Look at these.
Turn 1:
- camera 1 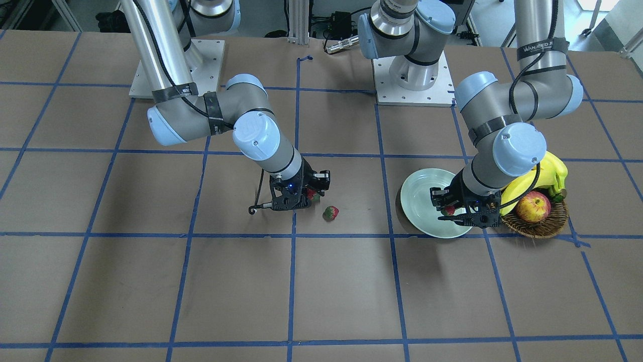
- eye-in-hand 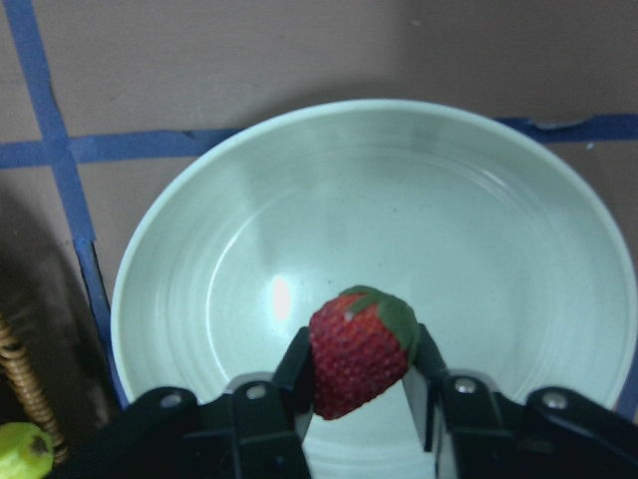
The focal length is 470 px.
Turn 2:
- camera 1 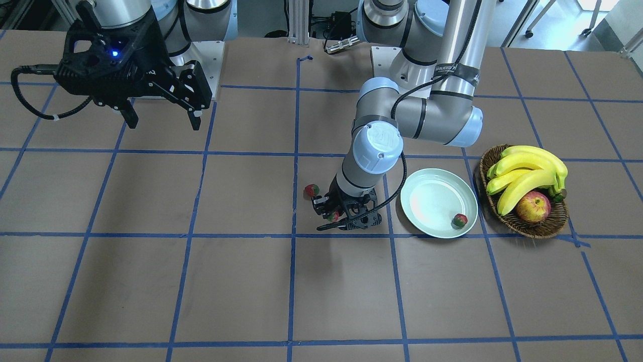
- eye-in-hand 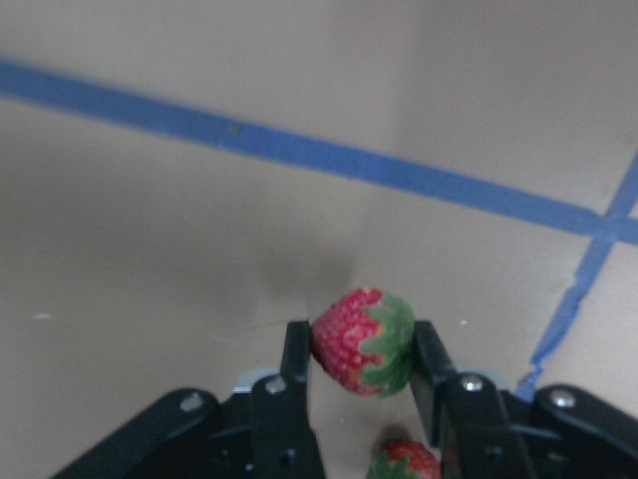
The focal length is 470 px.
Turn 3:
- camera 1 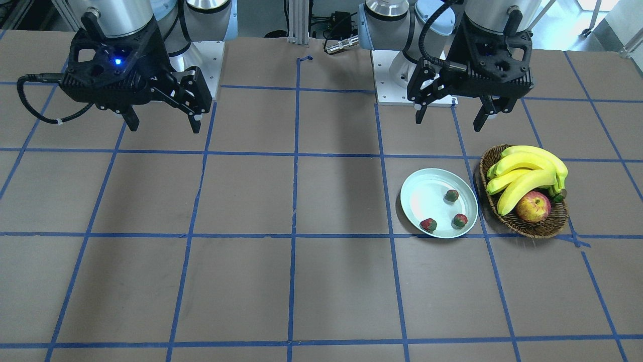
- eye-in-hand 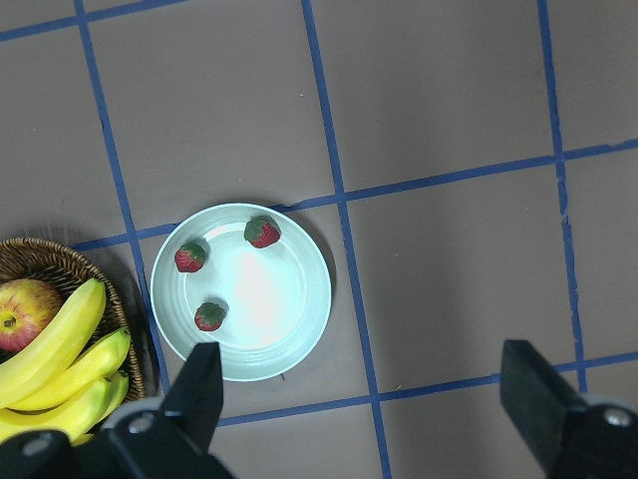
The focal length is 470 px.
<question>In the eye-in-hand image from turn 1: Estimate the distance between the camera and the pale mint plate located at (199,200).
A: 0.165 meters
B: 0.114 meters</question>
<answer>A</answer>
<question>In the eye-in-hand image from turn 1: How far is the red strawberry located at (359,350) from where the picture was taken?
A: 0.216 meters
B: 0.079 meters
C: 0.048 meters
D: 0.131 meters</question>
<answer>D</answer>
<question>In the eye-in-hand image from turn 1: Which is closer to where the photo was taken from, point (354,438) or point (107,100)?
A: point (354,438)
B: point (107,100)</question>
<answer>B</answer>
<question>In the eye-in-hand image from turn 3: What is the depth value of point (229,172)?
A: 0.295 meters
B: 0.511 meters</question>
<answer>B</answer>
